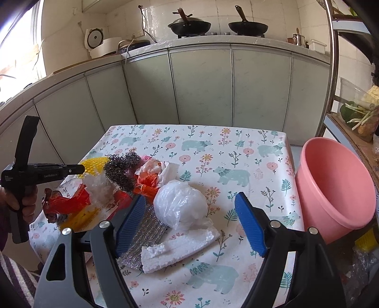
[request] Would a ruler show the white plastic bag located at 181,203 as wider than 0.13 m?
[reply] no
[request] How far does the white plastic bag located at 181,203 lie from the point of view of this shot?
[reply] about 15.7 cm
